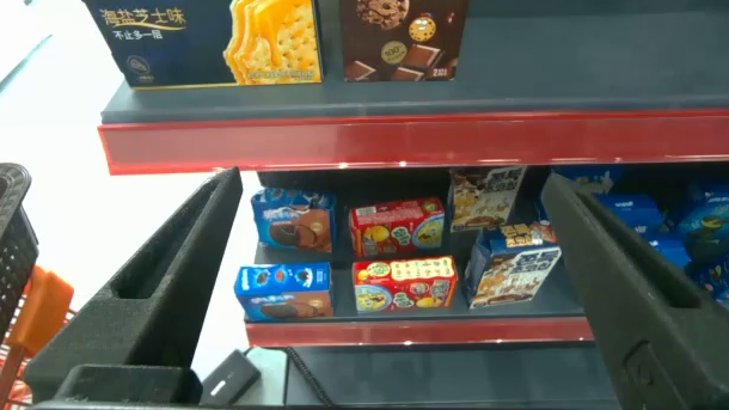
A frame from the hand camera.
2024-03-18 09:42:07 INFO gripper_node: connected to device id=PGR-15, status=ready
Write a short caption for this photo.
A gripper reaches toward shelves stocked with small boxes of packaged snacks.

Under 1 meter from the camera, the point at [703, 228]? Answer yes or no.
yes

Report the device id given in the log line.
The device id is PGR-15.

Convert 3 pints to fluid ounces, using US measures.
48 fluid ounces

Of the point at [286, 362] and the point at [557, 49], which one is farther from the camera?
the point at [286, 362]

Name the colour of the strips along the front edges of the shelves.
The strips along the shelf edges are red.

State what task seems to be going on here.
Picking or stocking boxes on a shelf

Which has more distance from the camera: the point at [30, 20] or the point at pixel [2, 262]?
the point at [30, 20]

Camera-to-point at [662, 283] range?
0.085 meters

